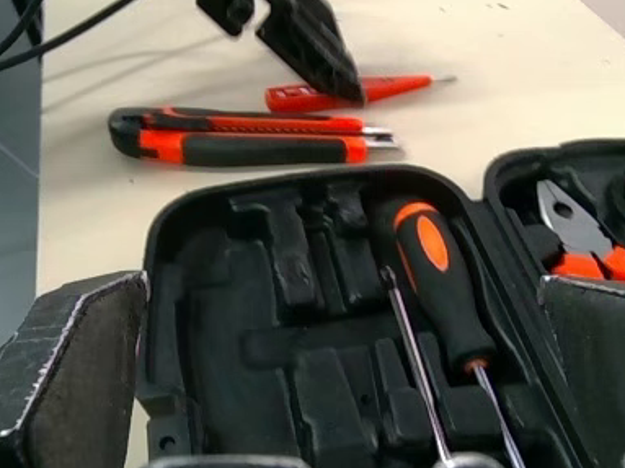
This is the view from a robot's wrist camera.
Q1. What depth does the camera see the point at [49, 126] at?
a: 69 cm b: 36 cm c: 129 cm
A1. b

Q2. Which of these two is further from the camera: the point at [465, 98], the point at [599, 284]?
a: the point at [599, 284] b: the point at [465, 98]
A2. b

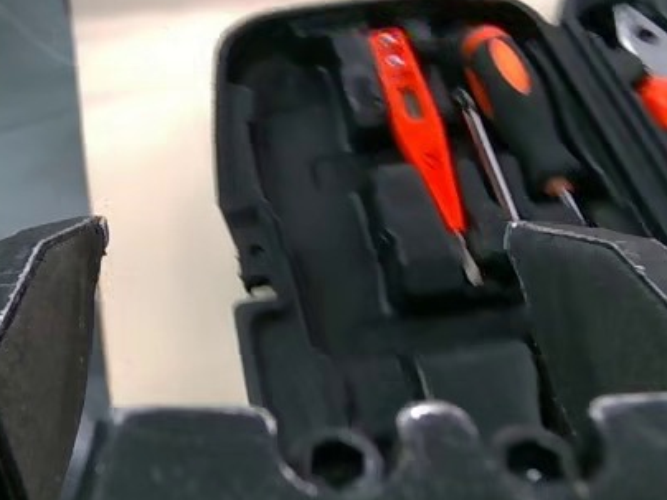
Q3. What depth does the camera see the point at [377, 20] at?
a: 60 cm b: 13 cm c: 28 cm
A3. c

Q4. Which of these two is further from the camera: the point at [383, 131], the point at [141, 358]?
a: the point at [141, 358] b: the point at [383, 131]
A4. b

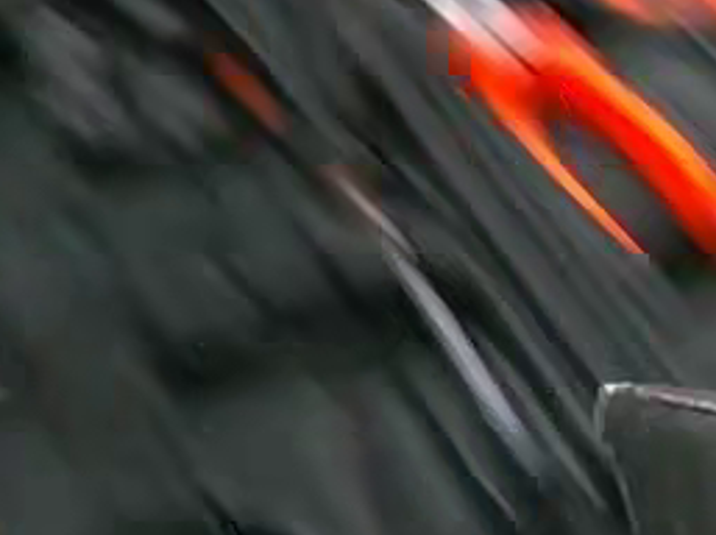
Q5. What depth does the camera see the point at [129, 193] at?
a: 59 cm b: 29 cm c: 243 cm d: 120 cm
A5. b

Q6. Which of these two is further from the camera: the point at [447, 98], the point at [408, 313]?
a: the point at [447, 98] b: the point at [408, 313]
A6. a

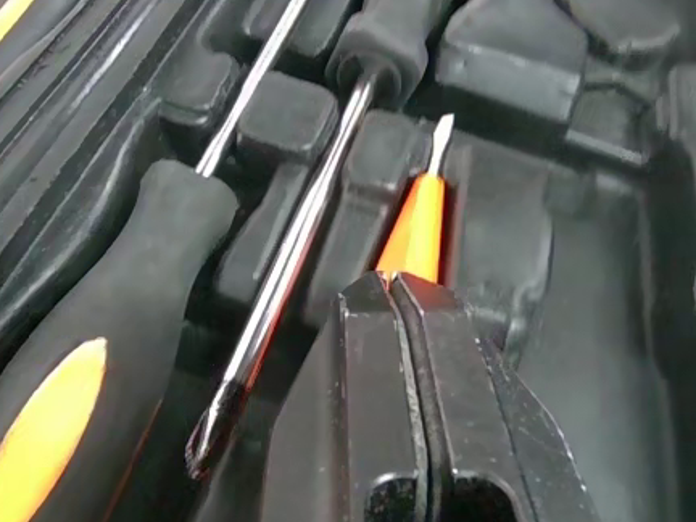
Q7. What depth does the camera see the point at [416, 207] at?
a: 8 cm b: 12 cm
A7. b

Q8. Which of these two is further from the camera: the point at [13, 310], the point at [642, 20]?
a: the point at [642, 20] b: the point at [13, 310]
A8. a

